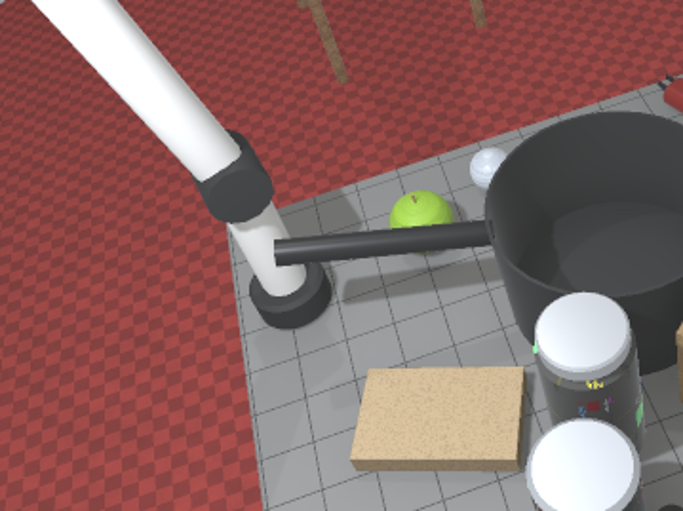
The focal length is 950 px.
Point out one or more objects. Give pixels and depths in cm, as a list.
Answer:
- pot [585,225]: 86.5 cm

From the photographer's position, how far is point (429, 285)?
0.879 meters

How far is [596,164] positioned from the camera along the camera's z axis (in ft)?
2.750

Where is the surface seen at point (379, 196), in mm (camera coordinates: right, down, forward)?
(40, -60, 971)

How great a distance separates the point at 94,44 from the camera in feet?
2.149

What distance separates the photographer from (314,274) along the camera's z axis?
2.891 feet

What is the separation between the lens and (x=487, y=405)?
0.758 m

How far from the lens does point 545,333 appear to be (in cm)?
63.5

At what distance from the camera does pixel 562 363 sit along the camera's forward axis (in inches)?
24.26

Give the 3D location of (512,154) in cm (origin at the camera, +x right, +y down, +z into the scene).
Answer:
(14.5, -8.5, 79.4)

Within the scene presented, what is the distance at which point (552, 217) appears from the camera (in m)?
0.874
